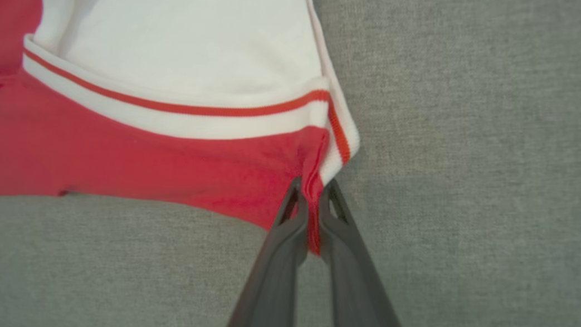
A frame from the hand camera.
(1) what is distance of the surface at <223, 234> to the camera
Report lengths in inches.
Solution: Looks like 5.2 in.
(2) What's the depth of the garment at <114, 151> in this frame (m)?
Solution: Close to 0.141 m.
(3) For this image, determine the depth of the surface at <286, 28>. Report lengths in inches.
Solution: Roughly 4.6 in.
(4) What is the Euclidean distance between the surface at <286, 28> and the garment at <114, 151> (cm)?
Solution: Around 10.4 cm.
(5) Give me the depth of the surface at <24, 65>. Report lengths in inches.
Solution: Depth: 5.7 in.
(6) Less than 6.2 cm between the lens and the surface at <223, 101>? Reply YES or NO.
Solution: NO
